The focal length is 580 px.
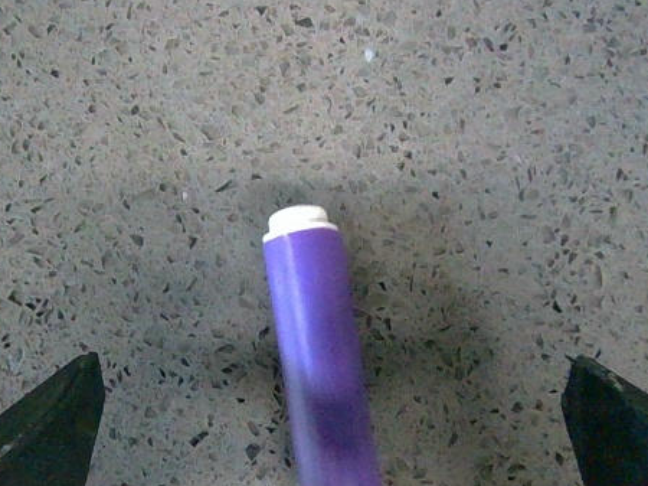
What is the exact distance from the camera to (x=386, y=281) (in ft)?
0.408

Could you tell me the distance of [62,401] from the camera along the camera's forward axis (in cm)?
8.1

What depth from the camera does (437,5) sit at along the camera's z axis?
0.463ft

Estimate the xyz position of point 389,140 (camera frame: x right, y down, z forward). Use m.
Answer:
(0.015, -0.023, 0.132)

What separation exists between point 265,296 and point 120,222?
35mm

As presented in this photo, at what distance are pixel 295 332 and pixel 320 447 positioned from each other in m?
0.022

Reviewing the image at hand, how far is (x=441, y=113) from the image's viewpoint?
0.135 meters

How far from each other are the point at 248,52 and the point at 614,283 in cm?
9.7

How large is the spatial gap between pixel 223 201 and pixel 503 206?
0.062 metres

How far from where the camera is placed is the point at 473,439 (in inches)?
4.69

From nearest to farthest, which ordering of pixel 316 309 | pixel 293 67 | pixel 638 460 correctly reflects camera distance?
pixel 638 460, pixel 316 309, pixel 293 67

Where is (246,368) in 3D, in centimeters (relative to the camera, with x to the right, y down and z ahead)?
(-1.6, 2.6, 11.7)

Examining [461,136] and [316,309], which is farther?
[461,136]

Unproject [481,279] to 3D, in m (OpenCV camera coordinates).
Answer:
(0.034, 0.008, 0.127)

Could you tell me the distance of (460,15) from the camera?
14.1cm

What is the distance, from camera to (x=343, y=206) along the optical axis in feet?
0.417

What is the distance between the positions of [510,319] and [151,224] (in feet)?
0.261

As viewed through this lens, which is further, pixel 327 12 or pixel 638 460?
pixel 327 12

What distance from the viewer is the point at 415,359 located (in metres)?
0.122

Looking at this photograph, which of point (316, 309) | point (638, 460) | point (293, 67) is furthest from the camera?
point (293, 67)

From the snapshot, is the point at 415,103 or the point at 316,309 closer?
the point at 316,309

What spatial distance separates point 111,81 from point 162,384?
0.069m

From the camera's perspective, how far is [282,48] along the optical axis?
0.134 m
